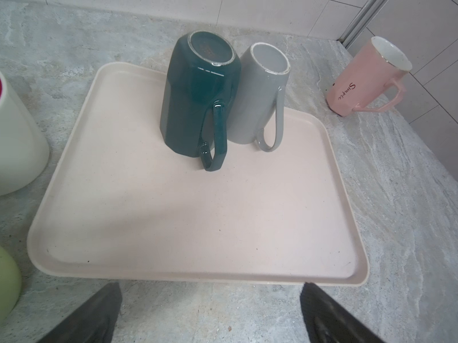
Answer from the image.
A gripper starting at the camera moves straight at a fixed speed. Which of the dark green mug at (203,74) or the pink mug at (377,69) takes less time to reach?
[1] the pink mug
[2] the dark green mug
2
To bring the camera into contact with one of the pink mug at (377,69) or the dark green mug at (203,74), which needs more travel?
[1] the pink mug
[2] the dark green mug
1
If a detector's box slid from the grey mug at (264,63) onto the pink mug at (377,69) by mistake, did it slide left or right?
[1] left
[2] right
2
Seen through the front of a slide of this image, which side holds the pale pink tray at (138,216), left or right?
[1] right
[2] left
2
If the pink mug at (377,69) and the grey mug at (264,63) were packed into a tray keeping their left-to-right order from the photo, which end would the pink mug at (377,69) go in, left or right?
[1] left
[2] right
2
